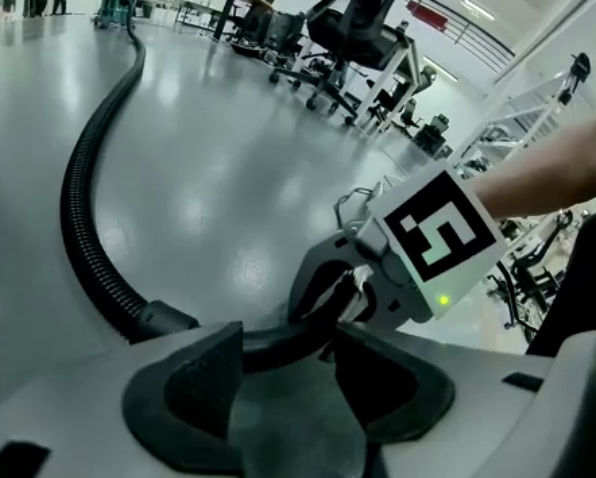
1. I need the actual distance from pixel 349,201 to pixel 348,127, not the on-screen one.
97.4 cm
2. How far does the camera sit from pixel 344,124?
124.2 cm
3. Camera distance of pixel 398,176?
102.9 cm
4. the camera and pixel 298,312 more than 50 cm apart? True or false?
False
